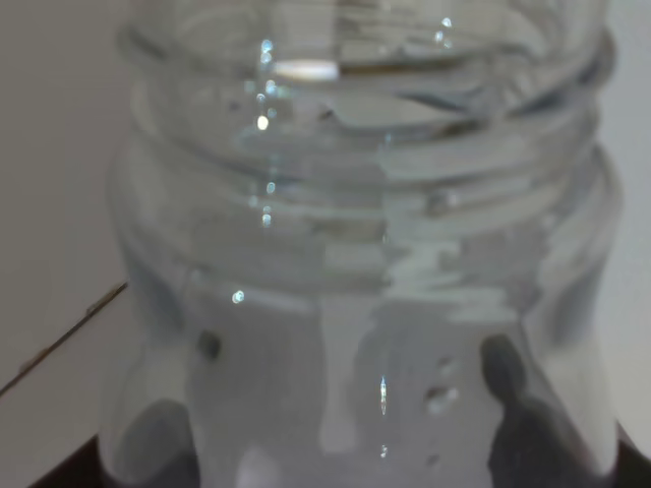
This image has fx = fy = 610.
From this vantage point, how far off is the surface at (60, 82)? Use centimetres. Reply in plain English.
The camera is separated from the surface at (60, 82) by 30.3 cm.
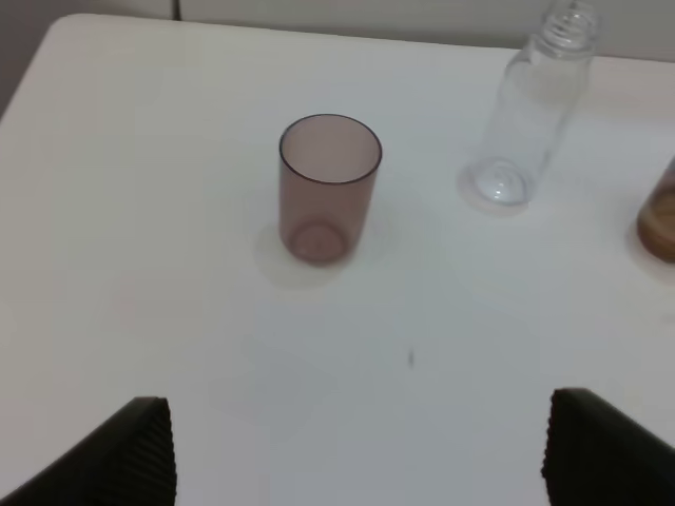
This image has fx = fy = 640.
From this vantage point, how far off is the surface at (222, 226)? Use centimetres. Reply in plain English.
The camera is separated from the surface at (222, 226) by 46.9 cm.
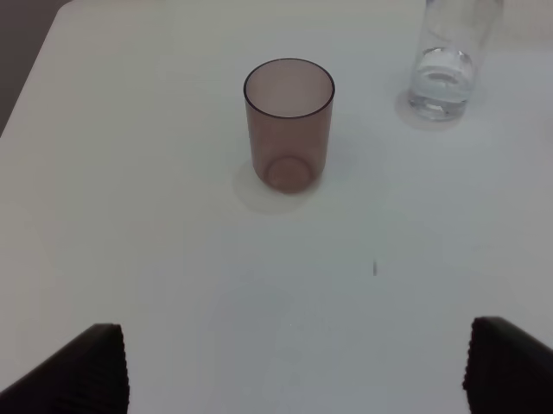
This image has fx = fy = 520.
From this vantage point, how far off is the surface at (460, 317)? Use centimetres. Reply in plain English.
The camera is separated from the surface at (460, 317) by 35.2 cm.
